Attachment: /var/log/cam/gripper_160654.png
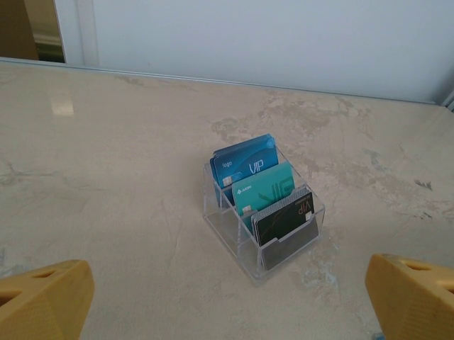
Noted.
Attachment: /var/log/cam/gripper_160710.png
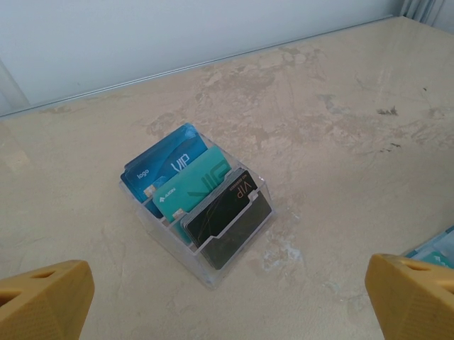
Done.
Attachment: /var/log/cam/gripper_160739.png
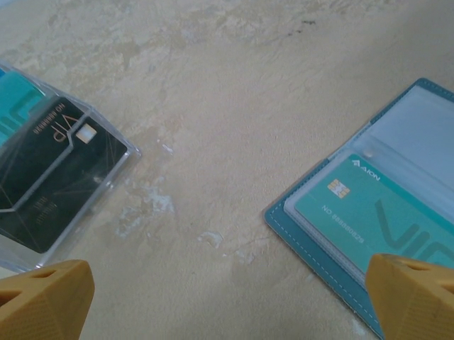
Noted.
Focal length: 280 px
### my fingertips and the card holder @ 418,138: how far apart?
approximately 15.8 centimeters

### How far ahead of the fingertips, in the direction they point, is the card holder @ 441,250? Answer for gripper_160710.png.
approximately 12.9 centimeters

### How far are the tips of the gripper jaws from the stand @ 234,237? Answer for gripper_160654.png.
approximately 18.7 centimeters

